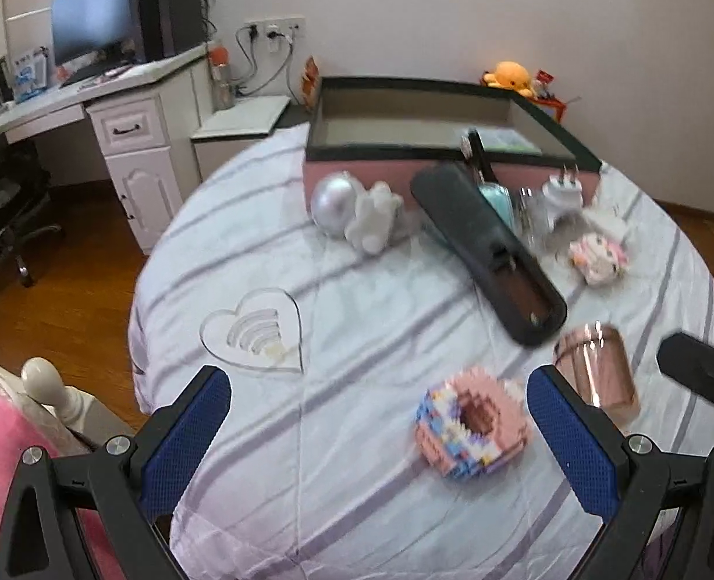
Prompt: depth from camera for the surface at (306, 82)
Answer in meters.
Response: 1.223 meters

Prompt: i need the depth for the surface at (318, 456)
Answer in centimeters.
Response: 16.3 centimeters

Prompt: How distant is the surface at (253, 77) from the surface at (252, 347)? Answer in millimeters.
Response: 1467 millimeters

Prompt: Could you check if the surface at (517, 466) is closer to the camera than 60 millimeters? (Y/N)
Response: N

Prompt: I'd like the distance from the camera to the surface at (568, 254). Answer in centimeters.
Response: 26.7 centimeters

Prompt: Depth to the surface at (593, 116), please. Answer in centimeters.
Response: 132.7 centimeters

